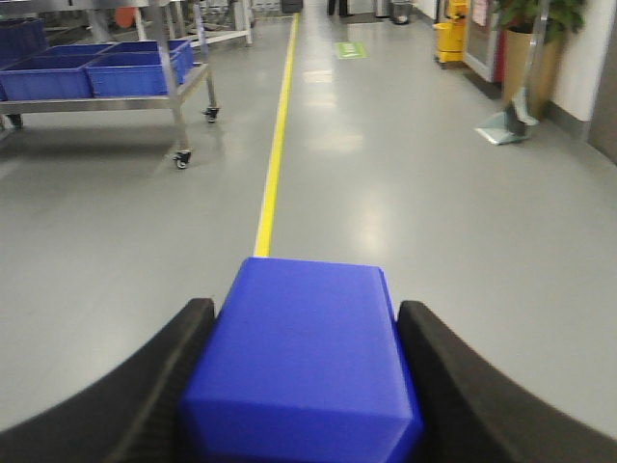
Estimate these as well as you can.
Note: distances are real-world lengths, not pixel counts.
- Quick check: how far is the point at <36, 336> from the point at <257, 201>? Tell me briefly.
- 1.05 metres
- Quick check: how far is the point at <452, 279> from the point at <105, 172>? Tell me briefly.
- 1.92 metres
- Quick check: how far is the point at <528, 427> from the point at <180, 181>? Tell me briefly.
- 2.50 metres
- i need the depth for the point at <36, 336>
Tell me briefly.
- Depth: 1.55 metres.
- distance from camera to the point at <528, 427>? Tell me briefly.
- Roughly 0.07 metres.
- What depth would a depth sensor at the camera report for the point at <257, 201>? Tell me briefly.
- Depth: 2.25 metres.
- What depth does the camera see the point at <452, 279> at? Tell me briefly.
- Somewhere near 1.70 metres.
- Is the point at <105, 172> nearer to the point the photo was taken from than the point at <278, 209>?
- No.
